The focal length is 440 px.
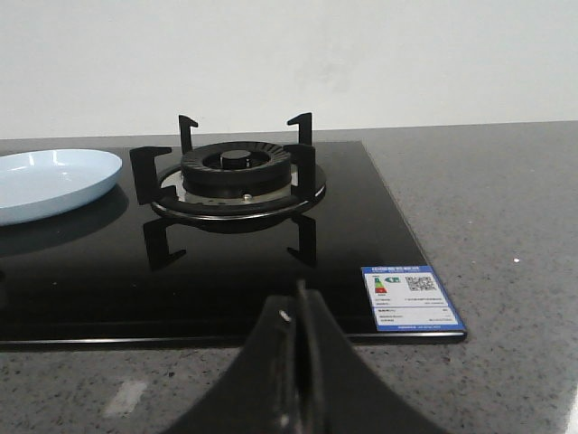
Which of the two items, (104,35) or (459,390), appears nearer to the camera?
(459,390)

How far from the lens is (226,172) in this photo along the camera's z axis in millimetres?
396

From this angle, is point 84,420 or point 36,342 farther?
point 36,342

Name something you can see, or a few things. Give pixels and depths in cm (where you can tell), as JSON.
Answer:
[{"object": "black glass hob", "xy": [227, 272]}, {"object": "blue-and-white sticker", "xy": [410, 297], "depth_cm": 26.2}]

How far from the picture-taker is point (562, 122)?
27.31 inches

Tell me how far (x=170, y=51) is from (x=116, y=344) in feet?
1.733

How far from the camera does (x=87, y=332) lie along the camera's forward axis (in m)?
0.248

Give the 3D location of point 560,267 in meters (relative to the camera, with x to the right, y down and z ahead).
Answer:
(0.186, 0.041, 0.304)

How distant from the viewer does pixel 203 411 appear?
0.067 metres

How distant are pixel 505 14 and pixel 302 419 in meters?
0.701

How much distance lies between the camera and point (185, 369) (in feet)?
0.740

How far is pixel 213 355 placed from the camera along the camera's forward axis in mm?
234

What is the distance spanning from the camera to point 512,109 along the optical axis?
69.9 cm

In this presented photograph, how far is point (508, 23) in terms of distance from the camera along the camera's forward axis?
2.119 ft

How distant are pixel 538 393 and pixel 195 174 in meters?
0.304

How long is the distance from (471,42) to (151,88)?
1.588ft

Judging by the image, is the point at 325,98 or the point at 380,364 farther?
the point at 325,98

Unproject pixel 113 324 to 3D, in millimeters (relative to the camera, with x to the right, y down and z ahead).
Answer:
(-97, 66, 253)
